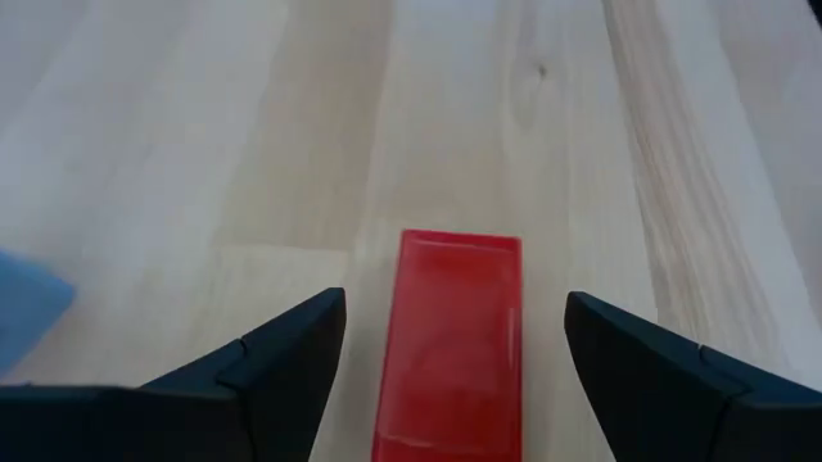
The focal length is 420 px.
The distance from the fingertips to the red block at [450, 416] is 0.027 metres.
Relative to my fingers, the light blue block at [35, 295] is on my left.
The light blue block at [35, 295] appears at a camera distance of 0.116 metres.
